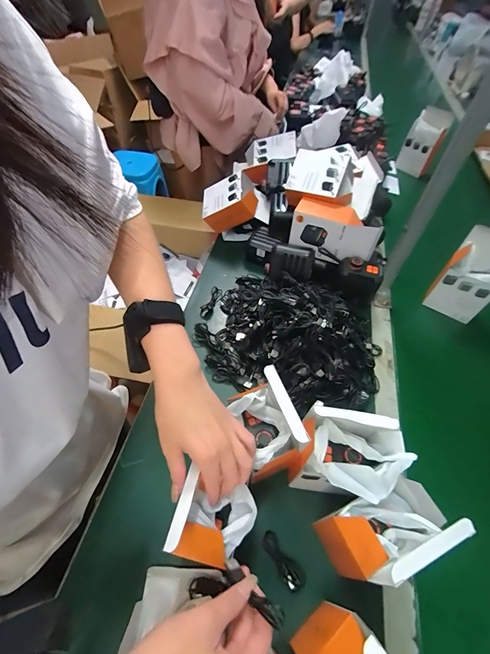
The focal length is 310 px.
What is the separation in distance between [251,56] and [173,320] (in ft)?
3.072

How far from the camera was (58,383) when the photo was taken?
25.8cm

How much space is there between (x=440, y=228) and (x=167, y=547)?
1410 millimetres

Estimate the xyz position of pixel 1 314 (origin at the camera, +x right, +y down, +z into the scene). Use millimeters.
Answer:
(-160, -8, 201)

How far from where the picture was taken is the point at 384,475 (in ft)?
1.112

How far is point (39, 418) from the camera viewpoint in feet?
0.798

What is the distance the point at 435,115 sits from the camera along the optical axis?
977mm

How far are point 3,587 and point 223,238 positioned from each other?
0.722 metres

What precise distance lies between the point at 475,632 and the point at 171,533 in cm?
48.2

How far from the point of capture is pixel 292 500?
0.442 m

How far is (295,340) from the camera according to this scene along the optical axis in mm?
531

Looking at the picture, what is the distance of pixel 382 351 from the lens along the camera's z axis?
1.993 feet

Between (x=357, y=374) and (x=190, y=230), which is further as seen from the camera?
(x=190, y=230)

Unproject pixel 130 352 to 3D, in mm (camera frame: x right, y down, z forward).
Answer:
(-129, 29, 345)

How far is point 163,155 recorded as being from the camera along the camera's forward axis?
1.130m

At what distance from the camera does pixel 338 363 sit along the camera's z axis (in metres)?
0.536

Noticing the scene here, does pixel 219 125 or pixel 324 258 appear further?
pixel 219 125

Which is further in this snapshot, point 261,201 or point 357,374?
point 261,201

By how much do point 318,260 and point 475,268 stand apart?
0.317 metres

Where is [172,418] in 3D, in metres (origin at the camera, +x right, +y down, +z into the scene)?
(-0.068, 0.086, 0.286)

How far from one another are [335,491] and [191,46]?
0.995 metres

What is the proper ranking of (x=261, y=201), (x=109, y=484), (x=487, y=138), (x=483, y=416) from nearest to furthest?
(x=109, y=484) → (x=483, y=416) → (x=261, y=201) → (x=487, y=138)

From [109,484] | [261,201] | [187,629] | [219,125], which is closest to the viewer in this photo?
[187,629]
